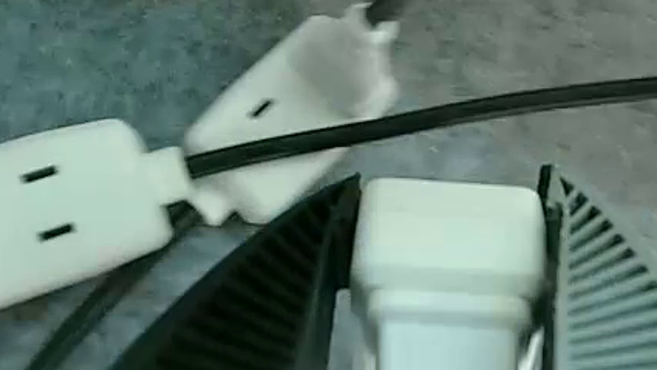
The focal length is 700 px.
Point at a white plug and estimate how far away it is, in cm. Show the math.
Location: (33, 214)
Opposite edges: (23, 138), (66, 285)
Size in the image = sqrt((66 - 23)^2 + (285 - 138)^2) = 153 px
Physical size: about 3.3 cm
Depth = focal length * physical size / size in the image = 700 * 3.3 / 153 = 15.1 cm
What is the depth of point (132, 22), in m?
0.192
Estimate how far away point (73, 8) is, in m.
0.187
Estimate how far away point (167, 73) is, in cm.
19.1
